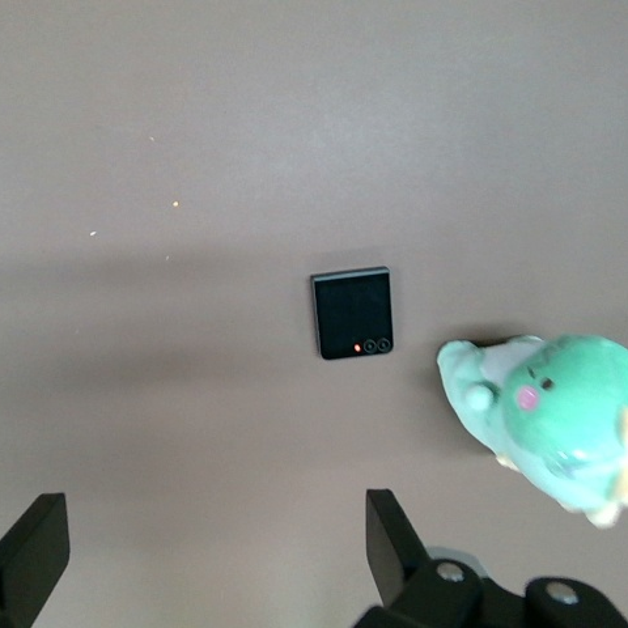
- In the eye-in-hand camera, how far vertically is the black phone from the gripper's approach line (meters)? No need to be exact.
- Up by 0.03m.
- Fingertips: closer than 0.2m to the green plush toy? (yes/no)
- No.
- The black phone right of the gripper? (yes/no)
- Yes.
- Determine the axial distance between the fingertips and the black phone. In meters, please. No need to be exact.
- About 0.32m.
